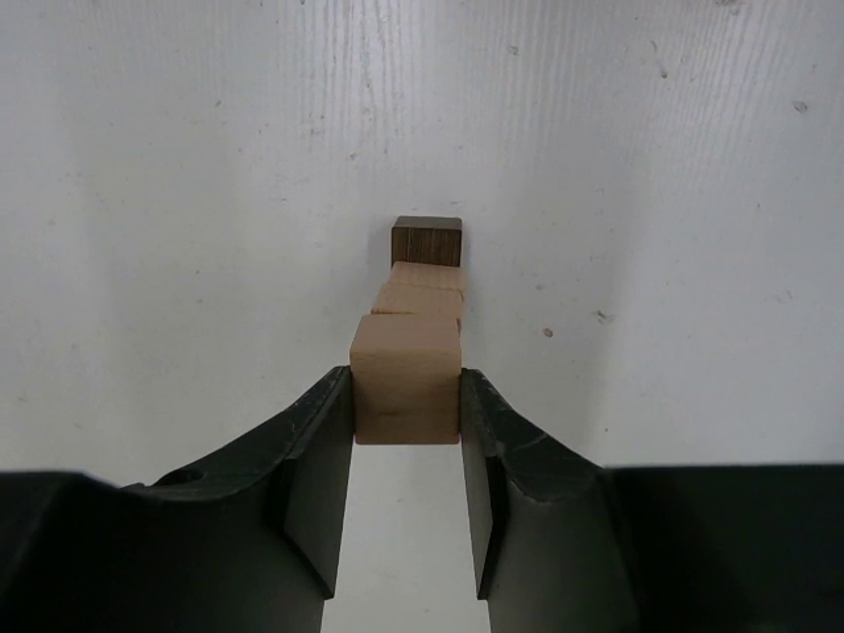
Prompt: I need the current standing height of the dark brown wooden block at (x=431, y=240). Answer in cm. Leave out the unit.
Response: 3.0

